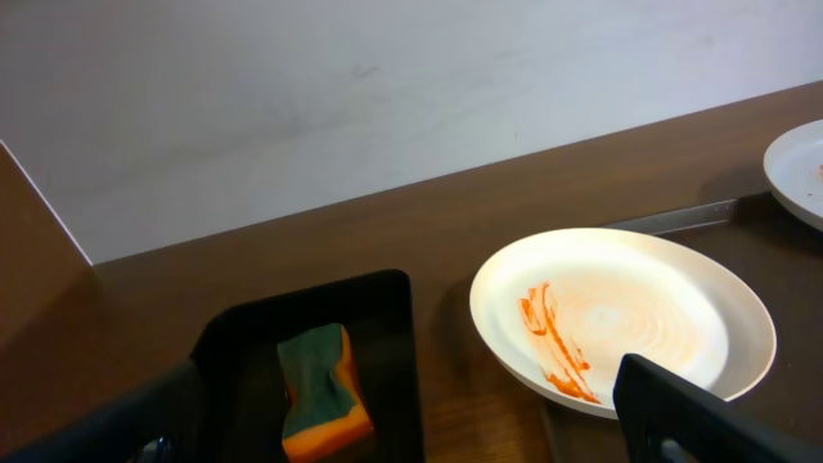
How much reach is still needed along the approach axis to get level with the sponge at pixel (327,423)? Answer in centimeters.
12 centimeters

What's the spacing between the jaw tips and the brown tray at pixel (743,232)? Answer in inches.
15 inches

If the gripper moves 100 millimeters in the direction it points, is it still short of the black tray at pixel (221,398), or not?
yes

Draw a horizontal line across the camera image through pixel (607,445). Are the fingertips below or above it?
above

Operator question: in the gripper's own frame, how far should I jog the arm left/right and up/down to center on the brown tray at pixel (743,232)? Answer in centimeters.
29 centimeters right; 8 centimeters down

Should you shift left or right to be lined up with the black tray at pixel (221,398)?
left

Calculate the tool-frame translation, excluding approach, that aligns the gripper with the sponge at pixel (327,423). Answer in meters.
0.05 meters left; 0.16 meters down

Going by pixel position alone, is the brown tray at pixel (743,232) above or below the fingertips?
above

